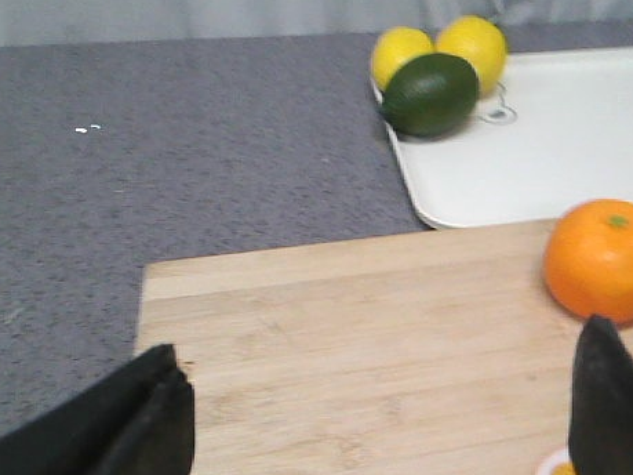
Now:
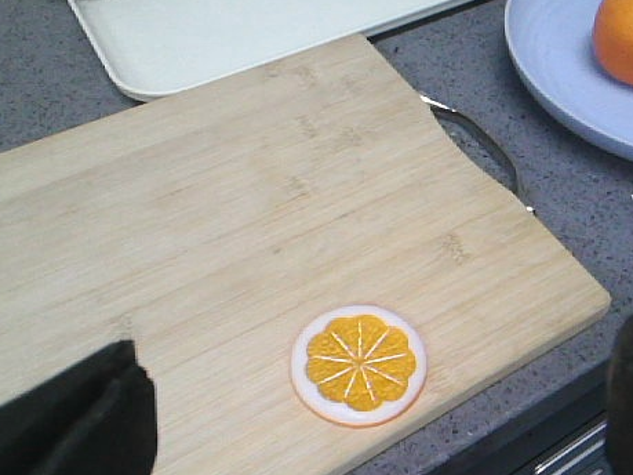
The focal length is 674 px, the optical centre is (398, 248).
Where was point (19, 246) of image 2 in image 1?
[324, 318]
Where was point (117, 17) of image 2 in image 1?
[426, 159]
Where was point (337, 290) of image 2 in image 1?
hidden
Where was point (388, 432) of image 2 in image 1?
out of view
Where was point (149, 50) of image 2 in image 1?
[445, 189]
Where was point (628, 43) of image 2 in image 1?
out of view
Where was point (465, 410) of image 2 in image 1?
out of view
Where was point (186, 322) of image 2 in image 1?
[445, 417]
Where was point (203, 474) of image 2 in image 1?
out of view
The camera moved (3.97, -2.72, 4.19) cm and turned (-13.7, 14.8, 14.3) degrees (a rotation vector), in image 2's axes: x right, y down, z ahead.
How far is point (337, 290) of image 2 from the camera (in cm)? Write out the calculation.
In image 1: hidden, so can't triangulate
Depth: about 31.3 cm
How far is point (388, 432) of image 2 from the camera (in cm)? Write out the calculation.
In image 1: out of view, so can't triangulate
Depth: about 27.4 cm
